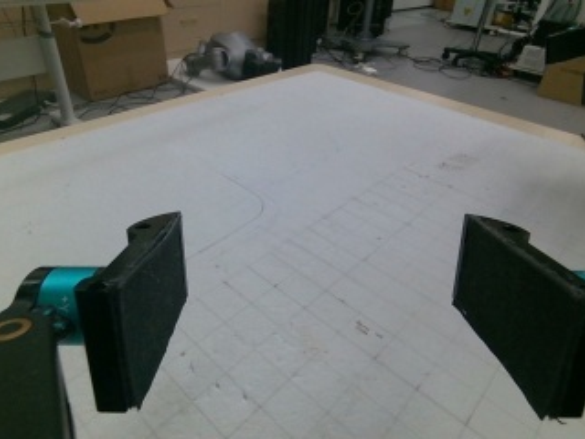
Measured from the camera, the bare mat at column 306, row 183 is 347mm away.
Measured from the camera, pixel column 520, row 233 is 89mm away.
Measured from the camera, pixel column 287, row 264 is 258mm away.
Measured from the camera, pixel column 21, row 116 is 1882mm away.
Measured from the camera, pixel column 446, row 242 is 292mm away.
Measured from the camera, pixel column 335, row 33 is 3387mm away.
